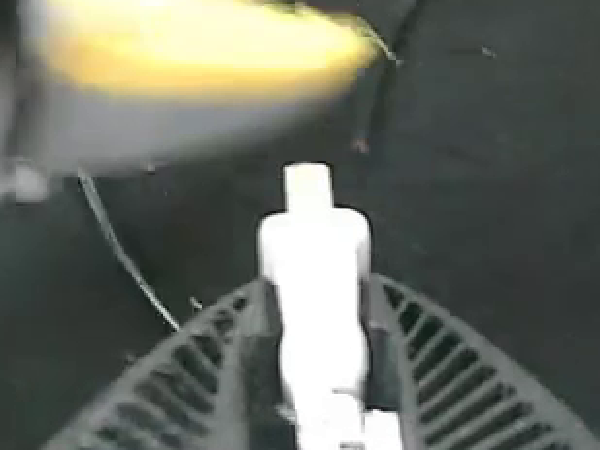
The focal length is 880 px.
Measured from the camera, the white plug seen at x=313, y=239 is 12.9 centimeters away.
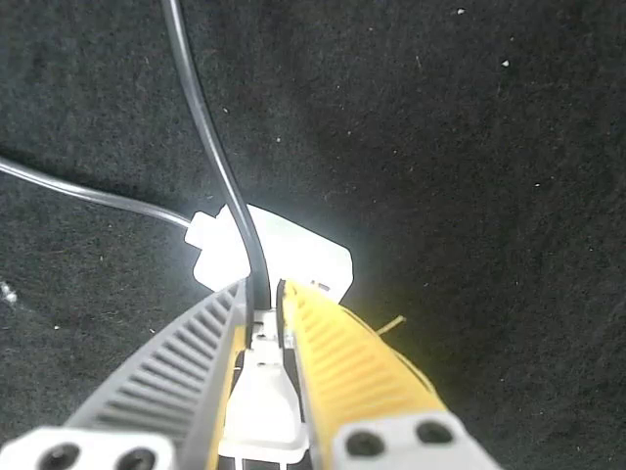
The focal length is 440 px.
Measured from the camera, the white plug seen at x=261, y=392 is 13.0 centimeters away.
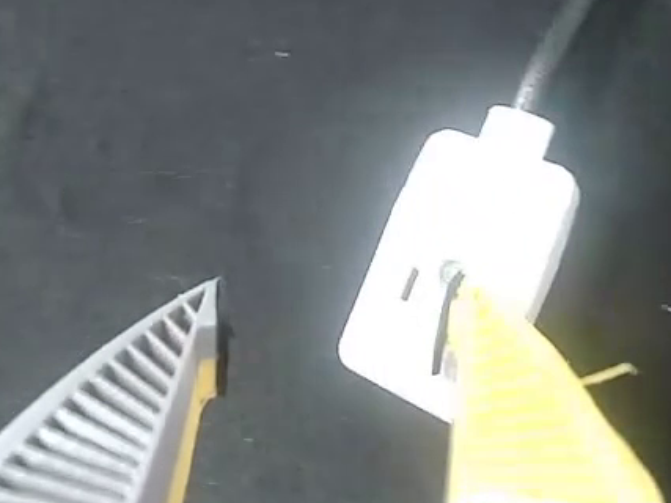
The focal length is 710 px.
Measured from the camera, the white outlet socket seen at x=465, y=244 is 13.9 centimeters away.
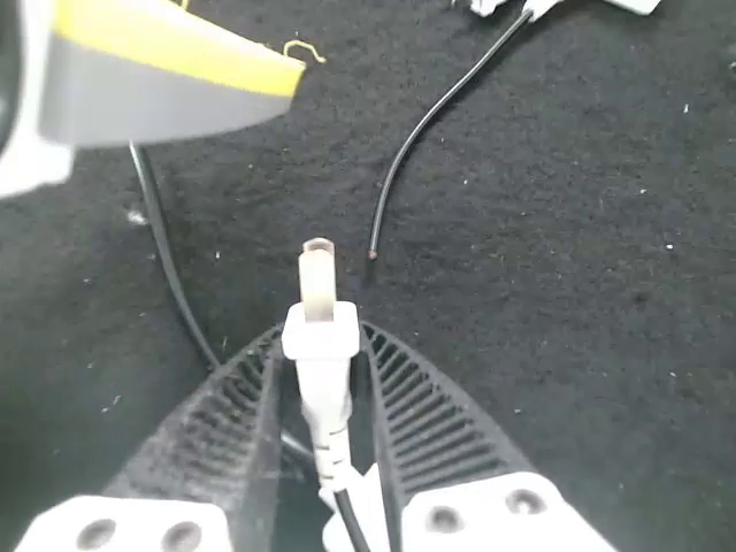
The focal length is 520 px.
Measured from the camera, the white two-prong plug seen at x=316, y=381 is 11.5 centimeters away.
